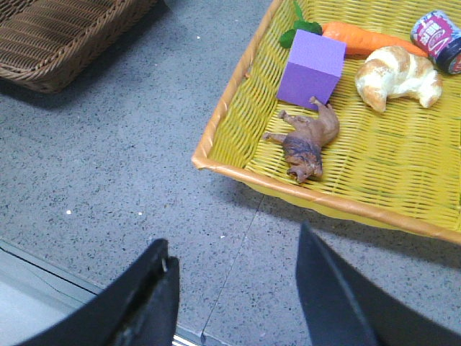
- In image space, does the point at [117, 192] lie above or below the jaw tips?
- In the shot, the point at [117, 192] is above the jaw tips.
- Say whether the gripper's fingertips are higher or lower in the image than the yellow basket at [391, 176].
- In the image, the gripper's fingertips appear lower than the yellow basket at [391, 176].
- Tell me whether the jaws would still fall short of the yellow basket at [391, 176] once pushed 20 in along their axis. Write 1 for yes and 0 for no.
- 0
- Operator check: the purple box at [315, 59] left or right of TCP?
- The purple box at [315, 59] lies to the gripper's right.
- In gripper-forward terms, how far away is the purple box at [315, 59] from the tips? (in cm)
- The along-axis distance from the fingertips to the purple box at [315, 59] works out to 31.2 cm.
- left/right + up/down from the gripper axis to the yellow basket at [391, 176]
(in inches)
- The alignment correction needed for the yellow basket at [391, 176] in the tool frame is 6.5 in right and 2.9 in down.
